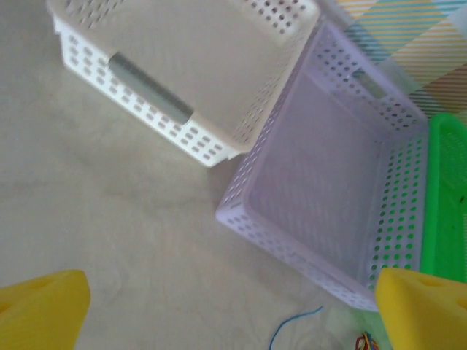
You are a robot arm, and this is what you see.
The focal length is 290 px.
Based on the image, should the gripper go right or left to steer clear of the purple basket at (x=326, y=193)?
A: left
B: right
A
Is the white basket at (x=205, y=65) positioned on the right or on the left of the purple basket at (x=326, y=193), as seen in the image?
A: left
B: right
A
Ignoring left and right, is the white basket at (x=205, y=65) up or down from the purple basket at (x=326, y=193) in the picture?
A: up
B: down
A
